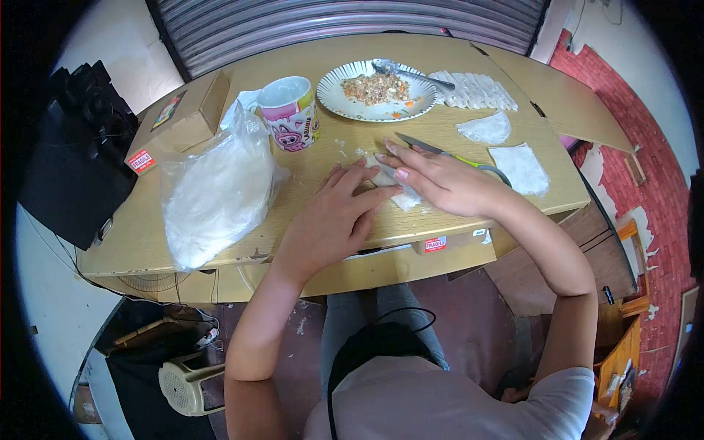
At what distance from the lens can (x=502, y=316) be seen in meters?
1.14

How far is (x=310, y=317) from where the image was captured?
3.936ft

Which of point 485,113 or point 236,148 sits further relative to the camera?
point 485,113

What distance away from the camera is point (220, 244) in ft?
0.85

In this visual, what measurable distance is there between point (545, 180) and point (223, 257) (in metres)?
0.54

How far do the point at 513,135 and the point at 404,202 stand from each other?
297 millimetres

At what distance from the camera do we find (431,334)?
0.57 metres

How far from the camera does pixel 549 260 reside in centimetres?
21.8

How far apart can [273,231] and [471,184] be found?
0.25 m

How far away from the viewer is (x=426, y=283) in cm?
128.9

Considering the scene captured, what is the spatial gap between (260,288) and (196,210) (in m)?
0.16

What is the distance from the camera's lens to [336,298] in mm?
732

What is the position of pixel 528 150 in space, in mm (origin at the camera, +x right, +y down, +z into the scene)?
(320, -145, 328)

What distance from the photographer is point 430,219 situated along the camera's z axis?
0.28m

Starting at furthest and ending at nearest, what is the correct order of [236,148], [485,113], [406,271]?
[406,271] > [485,113] > [236,148]

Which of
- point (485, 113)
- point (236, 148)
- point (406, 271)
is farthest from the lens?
point (406, 271)

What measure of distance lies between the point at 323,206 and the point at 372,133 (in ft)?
0.57

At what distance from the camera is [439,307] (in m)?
1.22

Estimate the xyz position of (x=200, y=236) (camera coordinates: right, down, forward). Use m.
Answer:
(-0.227, 0.016, 0.257)

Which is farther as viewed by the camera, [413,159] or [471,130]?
[471,130]

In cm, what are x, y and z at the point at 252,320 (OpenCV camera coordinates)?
(-13.5, 11.8, 23.8)

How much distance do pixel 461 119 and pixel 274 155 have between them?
1.115 feet
